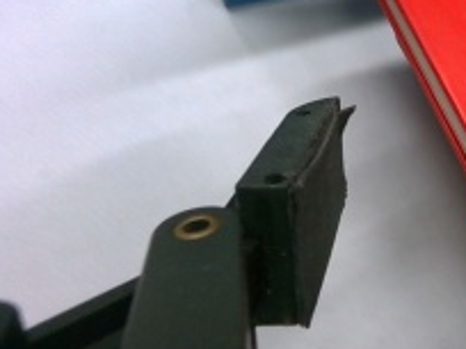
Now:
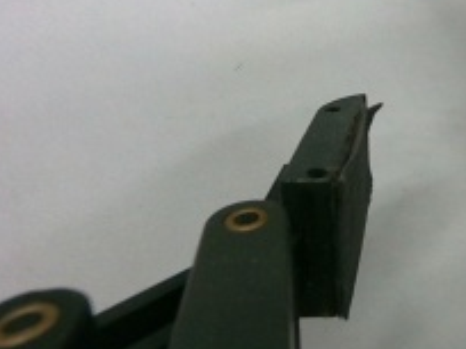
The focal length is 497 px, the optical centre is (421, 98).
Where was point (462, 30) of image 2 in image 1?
hidden
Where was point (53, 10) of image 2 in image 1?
out of view
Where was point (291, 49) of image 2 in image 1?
[110, 139]
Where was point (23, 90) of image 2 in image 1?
out of view
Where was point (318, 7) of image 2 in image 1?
[148, 90]
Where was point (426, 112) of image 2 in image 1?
hidden
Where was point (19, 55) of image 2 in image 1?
out of view
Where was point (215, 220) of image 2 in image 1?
on the gripper
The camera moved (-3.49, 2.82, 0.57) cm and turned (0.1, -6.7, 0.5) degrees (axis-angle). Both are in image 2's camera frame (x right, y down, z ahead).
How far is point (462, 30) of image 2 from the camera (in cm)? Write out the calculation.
Match in image 1: hidden, so can't triangulate
Depth by eye ≈ 17.1 cm
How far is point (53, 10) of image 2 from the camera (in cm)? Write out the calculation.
Match in image 1: out of view, so can't triangulate
Depth by eye ≈ 13.9 cm
